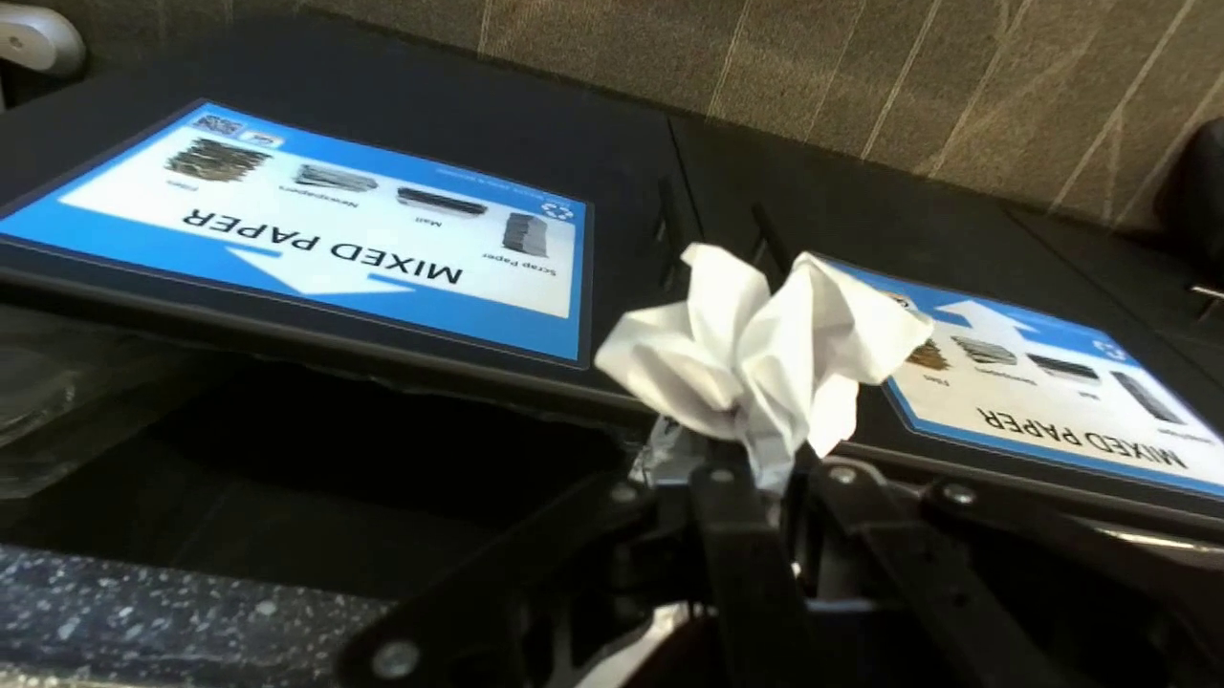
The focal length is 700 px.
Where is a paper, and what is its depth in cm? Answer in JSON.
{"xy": [765, 354], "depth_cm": 13.7}
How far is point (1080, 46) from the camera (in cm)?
91.3
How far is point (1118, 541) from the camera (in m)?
0.108
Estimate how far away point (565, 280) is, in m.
0.431
